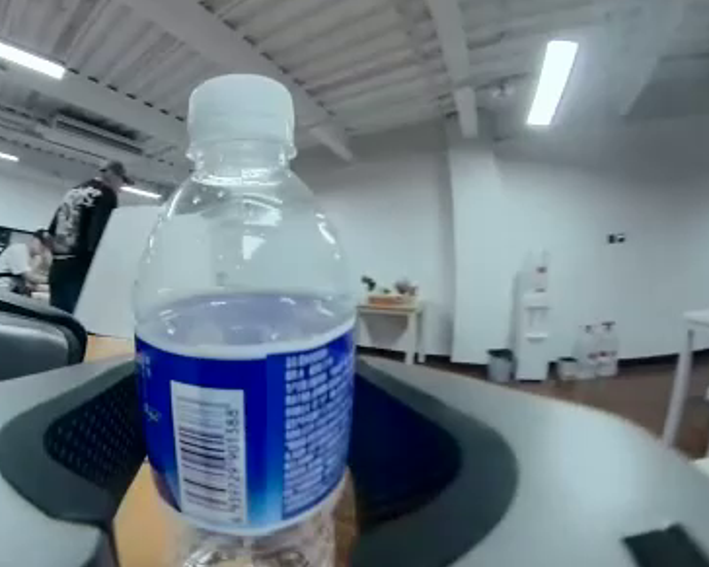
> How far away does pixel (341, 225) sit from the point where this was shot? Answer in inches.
Around 159.8 in.
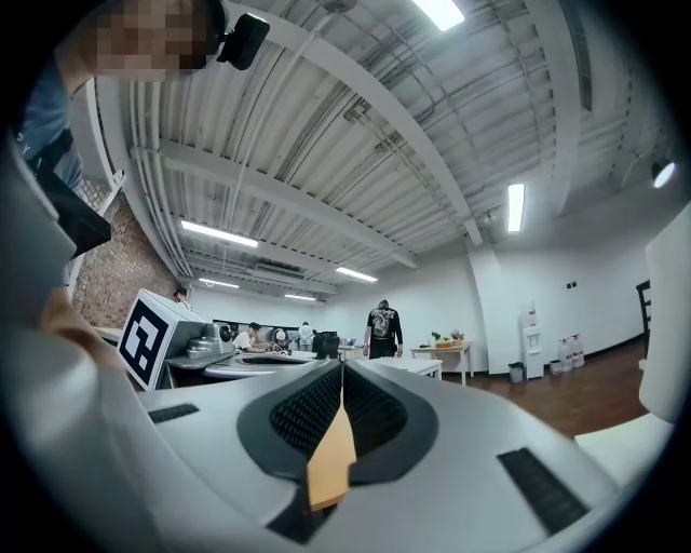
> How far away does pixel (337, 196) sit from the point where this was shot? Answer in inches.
Around 87.4 in.
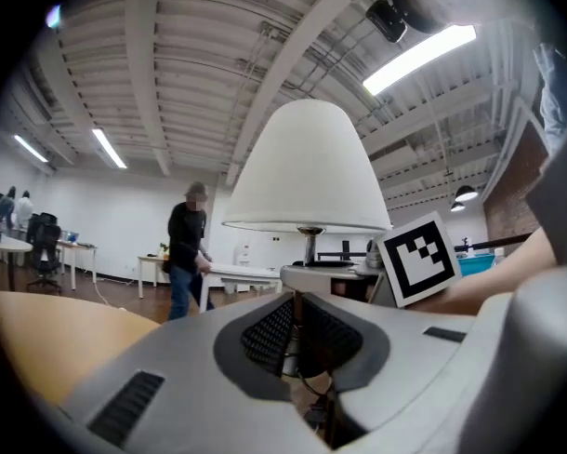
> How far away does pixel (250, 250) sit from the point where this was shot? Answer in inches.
Around 144.3 in.
